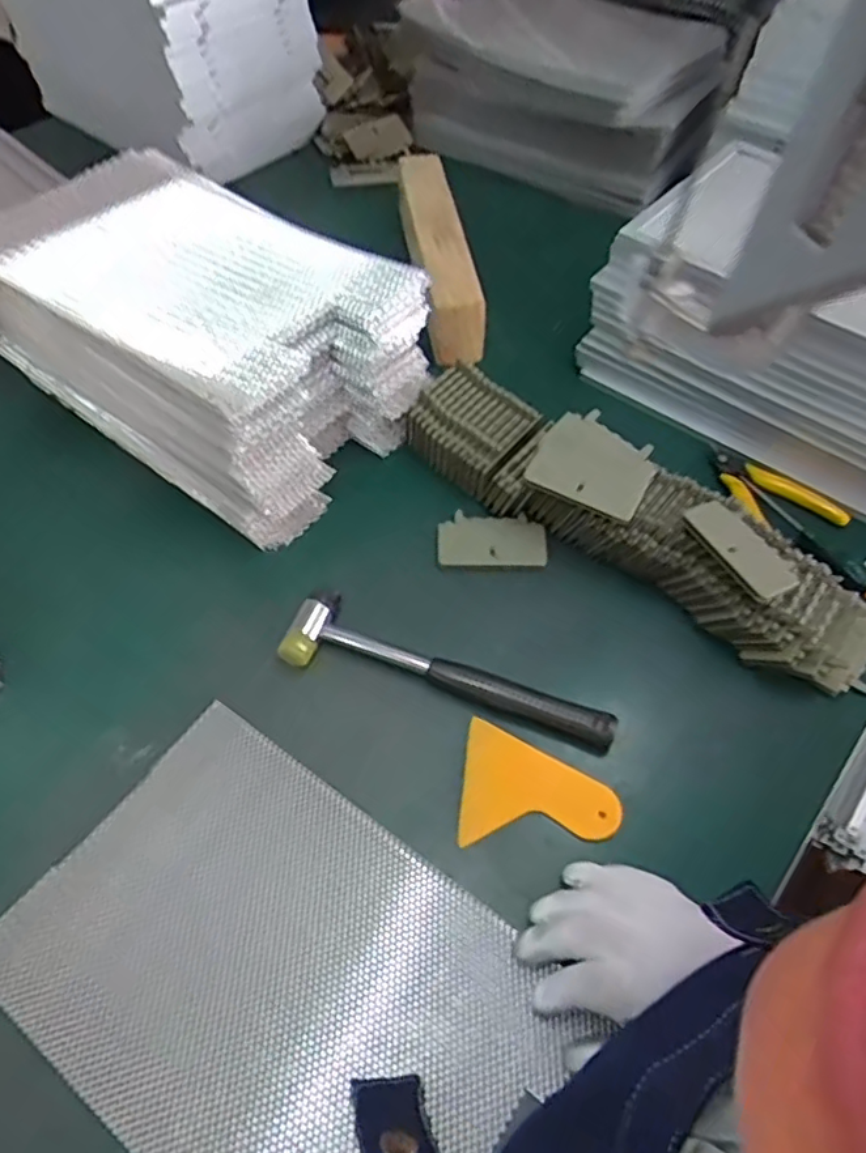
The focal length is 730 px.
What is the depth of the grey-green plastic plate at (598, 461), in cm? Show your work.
Opposite edges: (541, 438), (646, 491)
True size ≈ 9.0 cm
Size in pixels = √((646 - 541)² + (491 - 438)²) = 118 px
Depth = focal length · true size / size in pixels = 730 · 9.0 / 118 = 55.7 cm
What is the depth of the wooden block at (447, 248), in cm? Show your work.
Opposite edges: (417, 154), (468, 366)
True size ≈ 22.4 cm
Size in pixels = √((468 - 417)² + (366 - 154)²) = 218 px
Depth = focal length · true size / size in pixels = 730 · 22.4 / 218 = 75.0 cm
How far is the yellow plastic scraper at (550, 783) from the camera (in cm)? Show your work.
Opposite edges: (458, 803), (622, 803)
True size ≈ 10.6 cm
Size in pixels = 622 - 458 = 164 px
Depth = focal length · true size / size in pixels = 730 · 10.6 / 164 = 47.2 cm
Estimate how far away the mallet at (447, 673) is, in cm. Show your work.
Opposite edges: (290, 625), (617, 719)
True size ≈ 24.3 cm
Size in pixels = √((617 - 290)² + (719 - 625)²) = 340 px
Depth = focal length · true size / size in pixels = 730 · 24.3 / 340 = 52.2 cm
